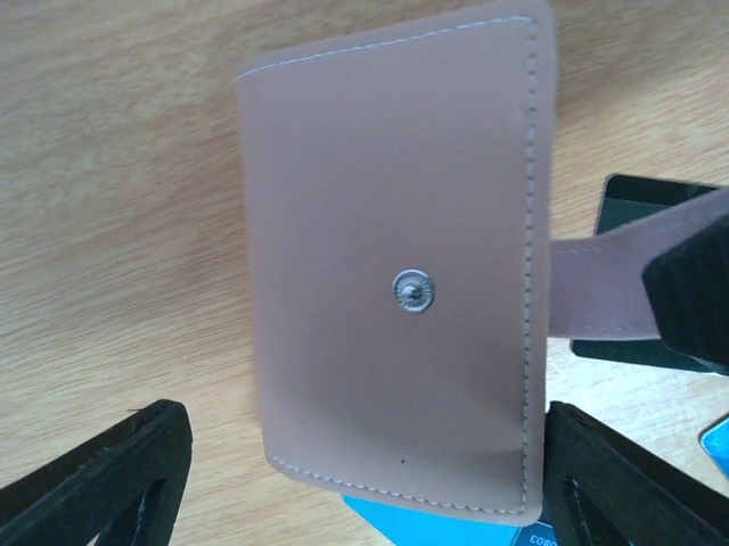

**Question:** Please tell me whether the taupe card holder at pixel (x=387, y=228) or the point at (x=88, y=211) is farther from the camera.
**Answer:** The point at (x=88, y=211)

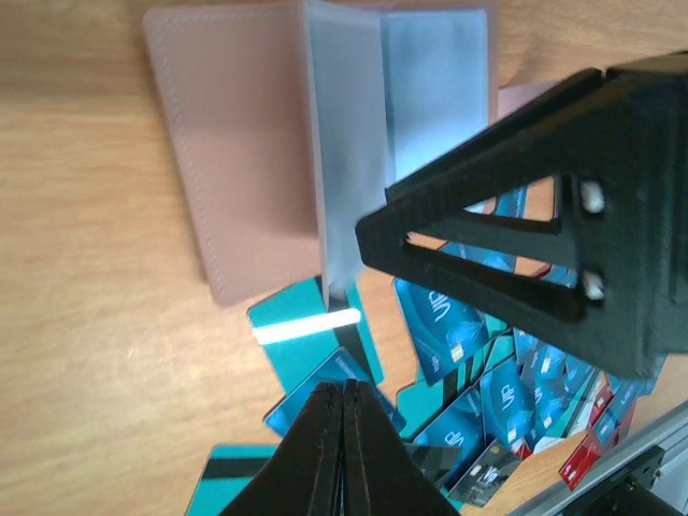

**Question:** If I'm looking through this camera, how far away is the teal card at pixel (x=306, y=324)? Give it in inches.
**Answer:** 7.9 inches

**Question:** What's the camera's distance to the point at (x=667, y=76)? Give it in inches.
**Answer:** 2.9 inches

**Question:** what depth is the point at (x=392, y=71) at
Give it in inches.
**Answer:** 6.9 inches

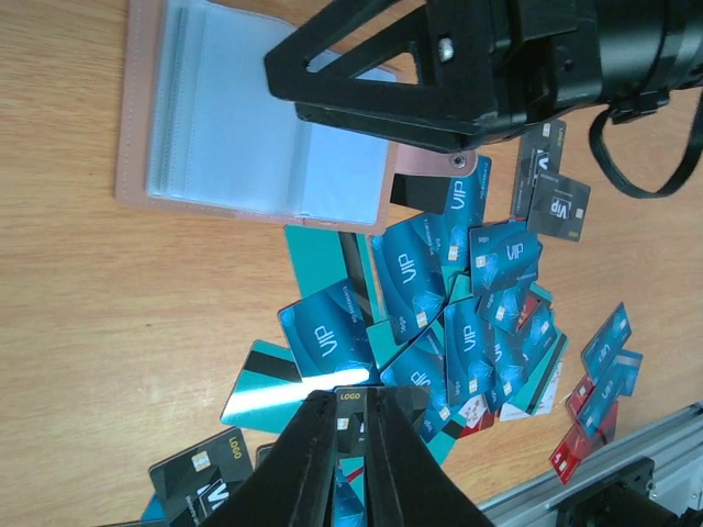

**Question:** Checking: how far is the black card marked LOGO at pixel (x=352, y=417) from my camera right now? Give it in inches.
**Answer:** 11.8 inches

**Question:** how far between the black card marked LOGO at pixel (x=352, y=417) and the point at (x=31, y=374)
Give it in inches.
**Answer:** 7.5 inches

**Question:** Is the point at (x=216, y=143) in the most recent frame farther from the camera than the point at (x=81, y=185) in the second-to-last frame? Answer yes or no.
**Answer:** Yes

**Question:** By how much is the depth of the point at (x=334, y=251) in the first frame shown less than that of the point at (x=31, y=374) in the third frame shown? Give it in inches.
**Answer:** 4.1 inches

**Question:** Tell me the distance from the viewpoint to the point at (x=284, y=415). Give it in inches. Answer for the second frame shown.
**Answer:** 8.3 inches

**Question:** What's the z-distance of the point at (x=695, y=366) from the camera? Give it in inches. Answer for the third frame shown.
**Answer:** 24.1 inches

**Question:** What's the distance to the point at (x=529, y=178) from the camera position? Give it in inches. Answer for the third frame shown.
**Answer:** 14.0 inches

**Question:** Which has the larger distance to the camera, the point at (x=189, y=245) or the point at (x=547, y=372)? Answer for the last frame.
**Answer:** The point at (x=547, y=372)

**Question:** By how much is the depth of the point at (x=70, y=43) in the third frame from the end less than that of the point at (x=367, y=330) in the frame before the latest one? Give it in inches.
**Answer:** 4.0 inches

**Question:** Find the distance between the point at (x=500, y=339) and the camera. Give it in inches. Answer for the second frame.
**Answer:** 11.0 inches

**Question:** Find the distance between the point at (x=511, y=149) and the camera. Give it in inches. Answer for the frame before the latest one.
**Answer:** 3.7 inches

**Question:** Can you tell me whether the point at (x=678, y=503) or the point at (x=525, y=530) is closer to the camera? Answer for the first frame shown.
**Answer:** The point at (x=678, y=503)

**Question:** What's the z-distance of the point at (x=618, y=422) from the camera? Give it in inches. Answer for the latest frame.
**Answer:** 20.4 inches

